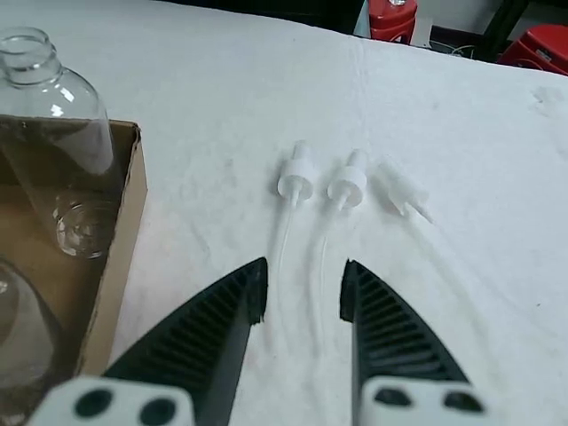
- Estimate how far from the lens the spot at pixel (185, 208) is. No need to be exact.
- 24 centimetres or so.
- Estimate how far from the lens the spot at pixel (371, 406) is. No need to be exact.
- 8 centimetres or so.
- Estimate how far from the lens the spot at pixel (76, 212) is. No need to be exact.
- 20 centimetres or so.
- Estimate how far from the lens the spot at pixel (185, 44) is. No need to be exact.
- 35 centimetres or so.
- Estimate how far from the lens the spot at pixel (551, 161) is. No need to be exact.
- 34 centimetres or so.
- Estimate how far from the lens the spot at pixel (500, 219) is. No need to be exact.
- 29 centimetres or so.
